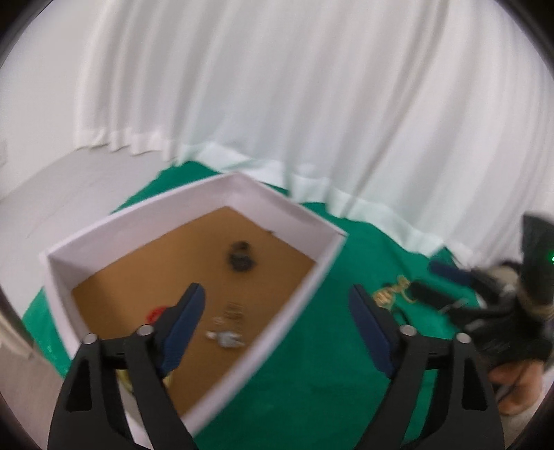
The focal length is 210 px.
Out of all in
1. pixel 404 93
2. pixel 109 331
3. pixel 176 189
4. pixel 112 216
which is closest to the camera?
pixel 109 331

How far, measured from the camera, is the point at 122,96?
521 mm

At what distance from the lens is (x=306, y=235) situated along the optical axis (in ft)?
1.551

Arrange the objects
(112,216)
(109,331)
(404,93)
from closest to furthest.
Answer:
(109,331) → (112,216) → (404,93)

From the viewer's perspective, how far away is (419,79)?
0.411 metres

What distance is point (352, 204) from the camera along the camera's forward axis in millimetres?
680

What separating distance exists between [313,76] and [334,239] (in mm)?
475

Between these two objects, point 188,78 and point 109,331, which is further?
point 188,78

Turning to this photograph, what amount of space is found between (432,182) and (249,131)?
25.21 inches

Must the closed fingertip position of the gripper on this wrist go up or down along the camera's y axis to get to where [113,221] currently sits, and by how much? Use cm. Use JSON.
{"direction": "up", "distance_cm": 5.2}

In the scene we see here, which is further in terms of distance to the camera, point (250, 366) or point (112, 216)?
point (112, 216)

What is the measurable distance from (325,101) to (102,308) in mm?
706

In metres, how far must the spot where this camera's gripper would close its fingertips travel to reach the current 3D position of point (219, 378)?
0.214

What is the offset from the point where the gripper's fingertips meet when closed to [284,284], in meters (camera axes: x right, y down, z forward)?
(0.017, 0.068, 0.276)

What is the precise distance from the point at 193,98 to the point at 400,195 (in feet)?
2.469

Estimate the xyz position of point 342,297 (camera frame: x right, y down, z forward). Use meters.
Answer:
(0.146, 0.142, 0.433)

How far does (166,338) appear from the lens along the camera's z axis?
0.067 m

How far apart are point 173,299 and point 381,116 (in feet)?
2.256

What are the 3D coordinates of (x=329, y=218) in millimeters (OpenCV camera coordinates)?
(172, -43, 673)

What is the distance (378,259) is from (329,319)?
30.1 cm

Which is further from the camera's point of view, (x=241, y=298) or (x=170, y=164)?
(x=170, y=164)

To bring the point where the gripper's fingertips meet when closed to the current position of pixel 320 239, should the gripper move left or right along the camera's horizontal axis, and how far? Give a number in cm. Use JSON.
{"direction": "right", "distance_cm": 9.7}

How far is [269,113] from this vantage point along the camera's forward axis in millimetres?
582

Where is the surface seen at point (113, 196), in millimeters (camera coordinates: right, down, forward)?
(-458, -100, 467)

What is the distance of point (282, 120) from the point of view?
1.969 feet

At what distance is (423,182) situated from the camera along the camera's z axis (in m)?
0.589

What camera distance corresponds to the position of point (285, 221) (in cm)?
48.6
